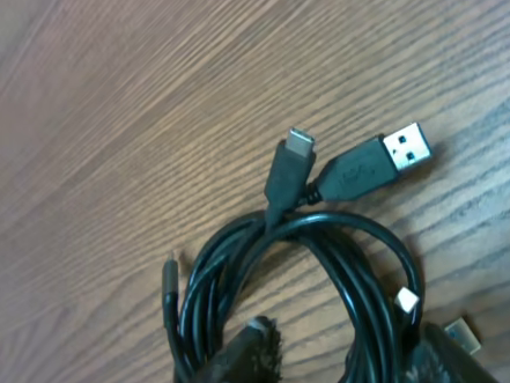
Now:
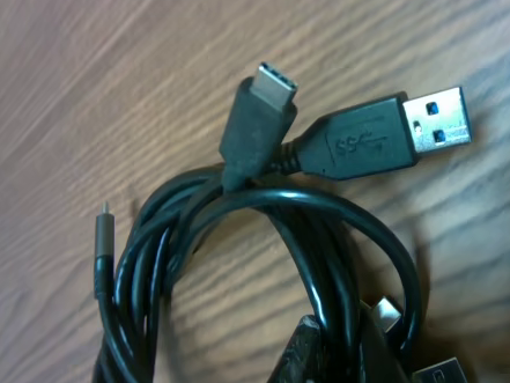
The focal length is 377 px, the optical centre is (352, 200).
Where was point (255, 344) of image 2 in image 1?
[288, 338]
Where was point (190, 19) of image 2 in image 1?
[236, 81]
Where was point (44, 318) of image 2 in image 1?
[87, 329]
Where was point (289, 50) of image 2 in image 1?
[318, 109]
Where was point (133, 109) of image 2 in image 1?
[183, 149]
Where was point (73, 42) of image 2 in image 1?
[128, 93]
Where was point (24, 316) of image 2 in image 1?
[67, 329]
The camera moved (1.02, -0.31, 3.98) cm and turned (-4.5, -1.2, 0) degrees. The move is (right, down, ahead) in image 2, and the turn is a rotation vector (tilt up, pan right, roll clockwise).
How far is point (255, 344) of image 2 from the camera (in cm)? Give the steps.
Same point in image 1: (288, 338)
Lens distortion: small
With the camera's turn undone = (288, 338) rotated by (4.5, 1.2, 0) degrees = (298, 305)
Shift in x = 298 - 255 = 43 px
Pixels from centre = 298 - 352 = -54 px
Depth = (focal length · move right - pixels from centre · move ahead) / shift = (377 · 1.02 - (-54) · 3.98) / 43 = (384.54 - (-214.92)) / 43 = 599.46 / 43 = 13.9 cm
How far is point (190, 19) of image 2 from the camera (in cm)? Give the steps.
Same point in image 1: (236, 81)
Lens distortion: small
With the camera's turn undone = (236, 81) rotated by (4.5, 1.2, 0) degrees = (241, 48)
Shift in x = 241 - 190 = 51 px
Pixels from centre = 241 - 352 = -111 px
Depth = (focal length · move right - pixels from centre · move ahead) / shift = (377 · 1.02 - (-111) · 3.98) / 51 = (384.54 - (-441.78)) / 51 = 826.32 / 51 = 16.2 cm
